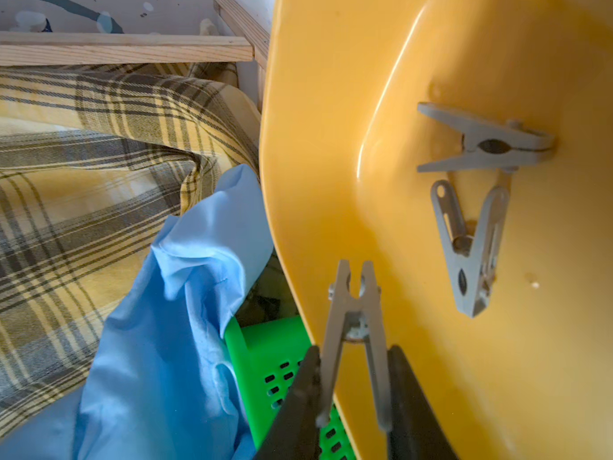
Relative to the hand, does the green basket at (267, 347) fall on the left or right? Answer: left
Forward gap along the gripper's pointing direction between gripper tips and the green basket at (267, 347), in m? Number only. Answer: 0.076
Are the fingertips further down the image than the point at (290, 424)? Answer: no
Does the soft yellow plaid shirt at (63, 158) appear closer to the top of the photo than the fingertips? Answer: yes
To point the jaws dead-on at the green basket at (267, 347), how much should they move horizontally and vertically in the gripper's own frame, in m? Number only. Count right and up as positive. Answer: -0.059, -0.094
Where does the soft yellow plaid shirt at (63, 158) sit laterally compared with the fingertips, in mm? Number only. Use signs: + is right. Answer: -275
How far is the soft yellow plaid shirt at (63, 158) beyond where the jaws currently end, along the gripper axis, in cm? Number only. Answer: 20.0
